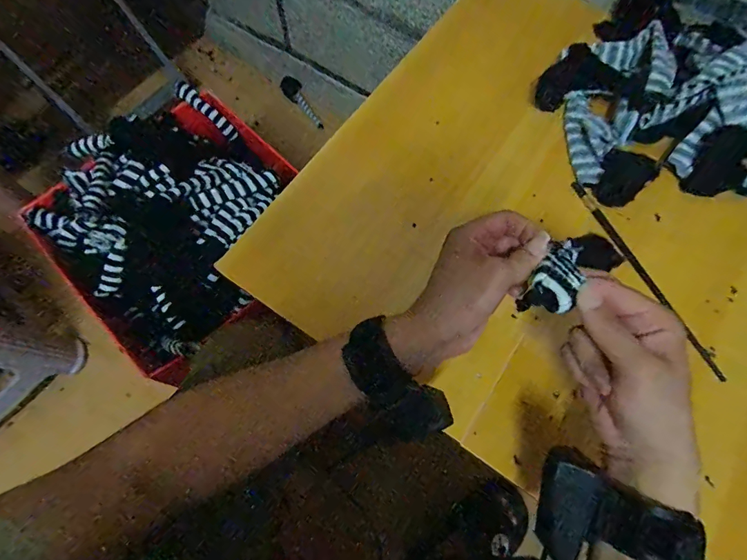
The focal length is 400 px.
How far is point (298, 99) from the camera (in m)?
1.155
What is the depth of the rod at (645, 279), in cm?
41.4
